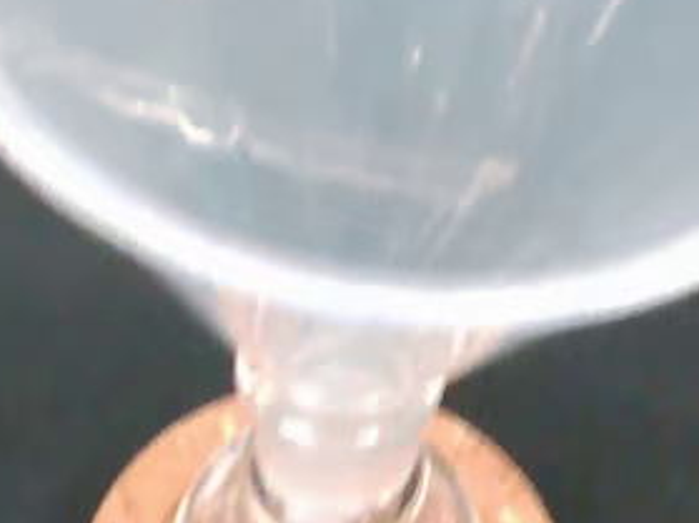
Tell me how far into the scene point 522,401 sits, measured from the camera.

Approx. 30.3 centimeters

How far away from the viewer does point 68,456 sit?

Approx. 29.0 centimeters

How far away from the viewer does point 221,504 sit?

Approx. 23.0 centimeters

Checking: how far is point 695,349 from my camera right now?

Approx. 31.5 centimeters

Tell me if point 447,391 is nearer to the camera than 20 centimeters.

Nope

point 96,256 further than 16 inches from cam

Nope

